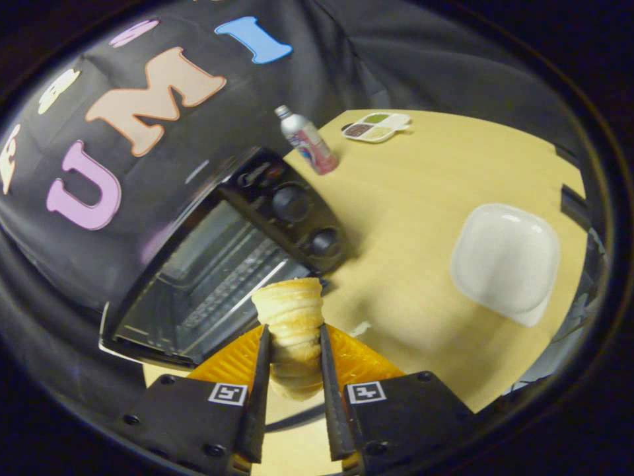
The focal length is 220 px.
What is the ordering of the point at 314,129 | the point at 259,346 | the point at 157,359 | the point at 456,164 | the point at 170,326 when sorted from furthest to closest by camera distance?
the point at 314,129
the point at 456,164
the point at 170,326
the point at 157,359
the point at 259,346

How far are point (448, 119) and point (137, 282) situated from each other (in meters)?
0.667

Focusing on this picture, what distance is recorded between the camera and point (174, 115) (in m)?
0.425

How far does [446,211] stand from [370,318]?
19.3cm

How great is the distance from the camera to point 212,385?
0.183 ft

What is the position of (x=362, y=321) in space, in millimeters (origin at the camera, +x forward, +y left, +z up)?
(225, -54, -107)

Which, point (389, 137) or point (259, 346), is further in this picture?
point (389, 137)

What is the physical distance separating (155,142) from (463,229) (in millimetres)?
753

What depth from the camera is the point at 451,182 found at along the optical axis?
0.285 m

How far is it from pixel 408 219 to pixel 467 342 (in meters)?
0.203

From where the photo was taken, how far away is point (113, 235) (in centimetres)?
49.5

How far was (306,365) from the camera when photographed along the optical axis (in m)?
0.104

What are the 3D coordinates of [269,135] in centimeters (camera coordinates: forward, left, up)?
(61.6, 14.7, 38.1)

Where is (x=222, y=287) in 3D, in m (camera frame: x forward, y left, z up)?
(0.314, 0.151, -0.091)

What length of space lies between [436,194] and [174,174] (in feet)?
2.219

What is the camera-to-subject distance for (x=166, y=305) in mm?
294

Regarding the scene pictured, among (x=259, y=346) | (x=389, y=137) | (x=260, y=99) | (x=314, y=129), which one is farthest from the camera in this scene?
(x=260, y=99)

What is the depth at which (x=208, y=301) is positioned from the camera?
309 mm

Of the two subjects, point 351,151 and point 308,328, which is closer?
point 308,328

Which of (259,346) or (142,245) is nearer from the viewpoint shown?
(259,346)

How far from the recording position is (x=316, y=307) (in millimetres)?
135

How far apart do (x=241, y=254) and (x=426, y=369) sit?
32.3cm

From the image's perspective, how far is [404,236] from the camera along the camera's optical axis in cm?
27.7
